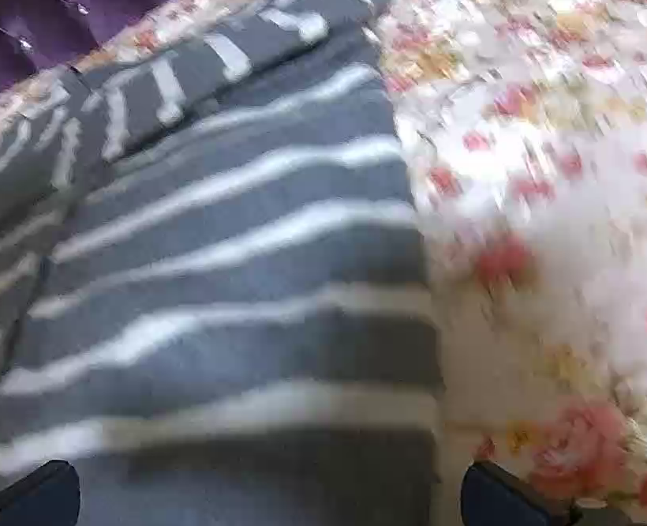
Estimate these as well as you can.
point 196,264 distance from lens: 8 inches
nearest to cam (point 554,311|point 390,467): point 390,467
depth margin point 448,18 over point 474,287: 5 inches
